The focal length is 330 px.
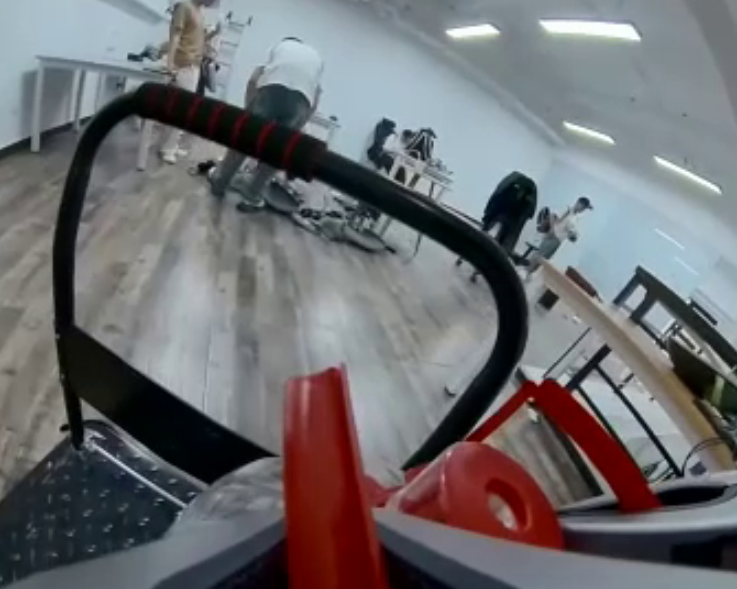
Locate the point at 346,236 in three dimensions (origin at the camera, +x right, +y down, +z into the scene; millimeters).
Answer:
(-167, -460, 2600)

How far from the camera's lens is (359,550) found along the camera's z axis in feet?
0.21

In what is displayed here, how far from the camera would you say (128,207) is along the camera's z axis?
1634 millimetres

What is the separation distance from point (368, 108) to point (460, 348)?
16.905 ft

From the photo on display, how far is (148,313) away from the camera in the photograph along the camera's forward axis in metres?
1.07

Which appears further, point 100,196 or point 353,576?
point 100,196

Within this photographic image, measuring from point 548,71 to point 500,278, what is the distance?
7.02 m

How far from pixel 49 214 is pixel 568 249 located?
289.67 inches

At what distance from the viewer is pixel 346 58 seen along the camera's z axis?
5.14 metres

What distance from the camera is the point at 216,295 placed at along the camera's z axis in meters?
1.35

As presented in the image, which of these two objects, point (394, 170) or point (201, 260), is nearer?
point (201, 260)

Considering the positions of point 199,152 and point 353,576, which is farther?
point 199,152

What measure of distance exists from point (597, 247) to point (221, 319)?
6.61 meters

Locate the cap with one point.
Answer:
(480, 493)

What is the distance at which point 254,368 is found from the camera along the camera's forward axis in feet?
3.65

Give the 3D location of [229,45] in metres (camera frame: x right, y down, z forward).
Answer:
(-2.050, -4.096, 4.481)

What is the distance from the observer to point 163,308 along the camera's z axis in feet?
3.71

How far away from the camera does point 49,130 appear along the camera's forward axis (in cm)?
200.3
